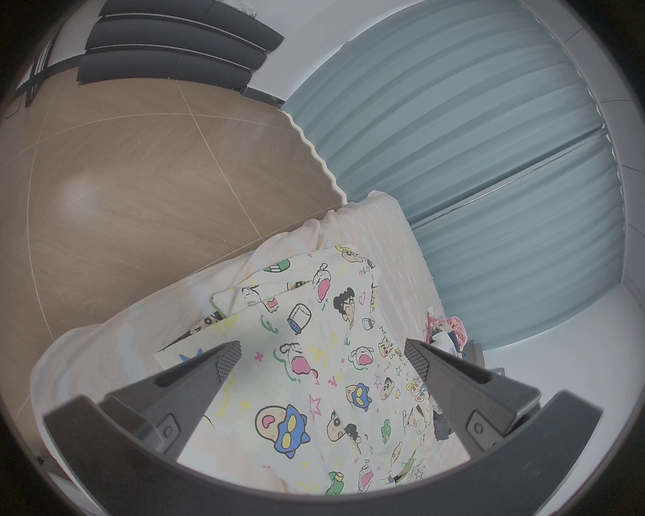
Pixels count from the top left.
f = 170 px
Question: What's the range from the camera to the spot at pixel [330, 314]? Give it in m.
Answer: 0.227 m

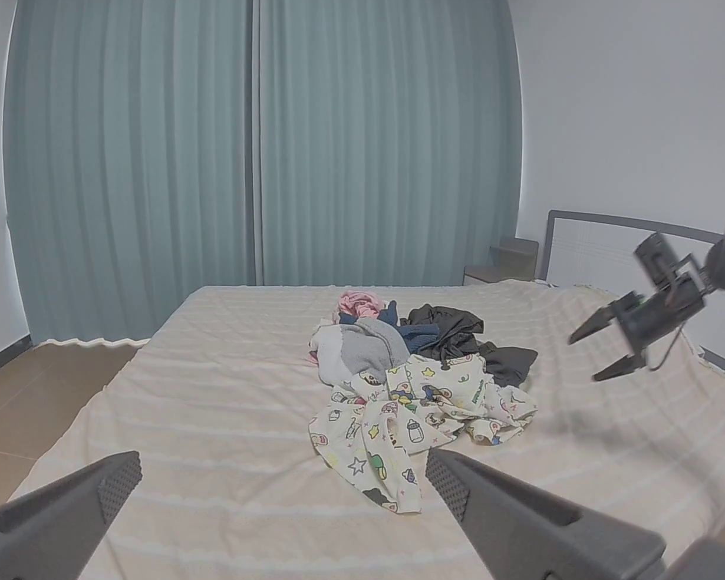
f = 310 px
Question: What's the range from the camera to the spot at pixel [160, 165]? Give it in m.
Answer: 1.336 m

